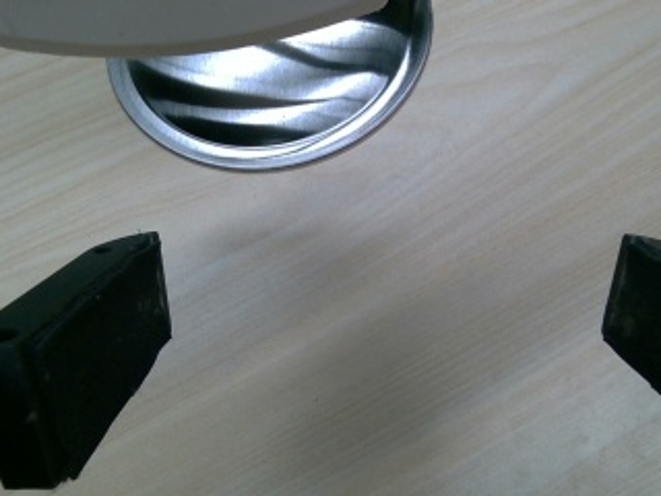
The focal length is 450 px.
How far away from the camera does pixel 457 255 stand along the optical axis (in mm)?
170

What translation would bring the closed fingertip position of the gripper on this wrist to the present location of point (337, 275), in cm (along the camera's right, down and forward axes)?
(-1.3, 0.9, 6.2)

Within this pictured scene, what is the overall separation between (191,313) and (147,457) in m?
0.052

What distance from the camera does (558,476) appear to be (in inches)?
5.72

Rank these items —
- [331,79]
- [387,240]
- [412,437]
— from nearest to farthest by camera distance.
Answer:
[412,437] < [387,240] < [331,79]

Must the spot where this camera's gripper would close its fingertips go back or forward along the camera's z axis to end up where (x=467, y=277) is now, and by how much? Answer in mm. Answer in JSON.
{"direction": "forward", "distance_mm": 56}

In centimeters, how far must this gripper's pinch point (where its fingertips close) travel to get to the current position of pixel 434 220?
7.0

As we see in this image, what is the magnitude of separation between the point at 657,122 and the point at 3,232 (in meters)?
0.275

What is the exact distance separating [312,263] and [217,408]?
0.063 meters

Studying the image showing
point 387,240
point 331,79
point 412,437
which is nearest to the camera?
point 412,437

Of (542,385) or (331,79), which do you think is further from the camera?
(331,79)

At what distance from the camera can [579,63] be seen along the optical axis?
7.38 inches

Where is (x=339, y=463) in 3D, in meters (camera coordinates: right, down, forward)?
(0.003, 0.074, 0.154)

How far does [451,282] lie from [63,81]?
195mm

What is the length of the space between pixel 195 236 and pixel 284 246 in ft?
0.120

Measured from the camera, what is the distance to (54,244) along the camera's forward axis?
0.188 metres

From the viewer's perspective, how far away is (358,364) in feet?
0.533

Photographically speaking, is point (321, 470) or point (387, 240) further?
point (387, 240)

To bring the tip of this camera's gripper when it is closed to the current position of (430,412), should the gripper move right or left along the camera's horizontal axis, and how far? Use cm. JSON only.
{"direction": "right", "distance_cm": 1.9}

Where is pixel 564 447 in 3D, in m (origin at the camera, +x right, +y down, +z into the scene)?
(0.080, 0.068, 0.148)

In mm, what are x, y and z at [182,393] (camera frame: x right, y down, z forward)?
(-53, 53, 166)

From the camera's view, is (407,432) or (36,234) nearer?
(407,432)

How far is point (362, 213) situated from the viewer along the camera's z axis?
17.8 centimetres

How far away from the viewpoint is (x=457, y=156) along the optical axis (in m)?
0.181

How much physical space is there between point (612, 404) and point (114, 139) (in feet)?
0.730

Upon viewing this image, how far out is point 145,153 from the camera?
196mm

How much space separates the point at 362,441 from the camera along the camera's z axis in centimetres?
15.5
